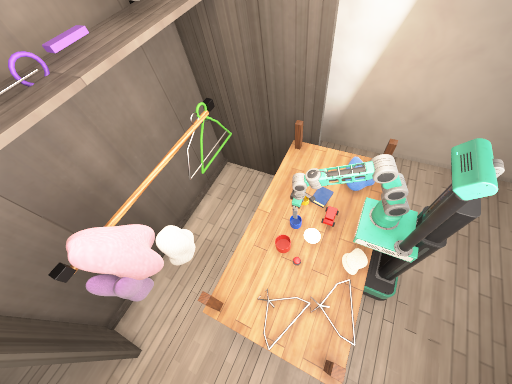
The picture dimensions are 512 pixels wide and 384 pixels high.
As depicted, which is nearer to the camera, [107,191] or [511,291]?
[107,191]

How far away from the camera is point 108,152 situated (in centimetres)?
159.3

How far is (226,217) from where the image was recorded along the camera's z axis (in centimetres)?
257.7

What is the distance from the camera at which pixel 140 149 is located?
1.82 meters

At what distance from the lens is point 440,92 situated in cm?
200.2

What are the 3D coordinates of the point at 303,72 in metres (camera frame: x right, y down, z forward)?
(0.333, -0.837, 1.612)

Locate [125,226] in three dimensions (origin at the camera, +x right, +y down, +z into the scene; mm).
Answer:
(-660, 175, 1165)

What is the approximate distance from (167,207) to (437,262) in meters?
2.56

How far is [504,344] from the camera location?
168.0 centimetres

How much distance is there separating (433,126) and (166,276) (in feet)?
9.91

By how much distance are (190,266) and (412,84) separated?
268.3 cm

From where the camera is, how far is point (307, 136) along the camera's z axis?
2.07 metres

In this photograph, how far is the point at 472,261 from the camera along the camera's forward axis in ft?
6.59

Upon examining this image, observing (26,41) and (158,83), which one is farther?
(158,83)

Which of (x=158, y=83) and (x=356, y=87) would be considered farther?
(x=356, y=87)

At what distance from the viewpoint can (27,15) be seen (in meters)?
1.06

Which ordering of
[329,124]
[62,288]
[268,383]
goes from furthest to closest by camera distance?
[329,124], [268,383], [62,288]

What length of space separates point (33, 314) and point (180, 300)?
3.325ft

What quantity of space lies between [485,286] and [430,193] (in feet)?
3.03

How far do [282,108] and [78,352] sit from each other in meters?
2.18

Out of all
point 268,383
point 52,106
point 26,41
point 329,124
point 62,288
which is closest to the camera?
point 52,106

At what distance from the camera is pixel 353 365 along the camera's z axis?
1727 mm

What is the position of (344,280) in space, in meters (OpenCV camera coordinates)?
(0.515, 0.515, 1.340)
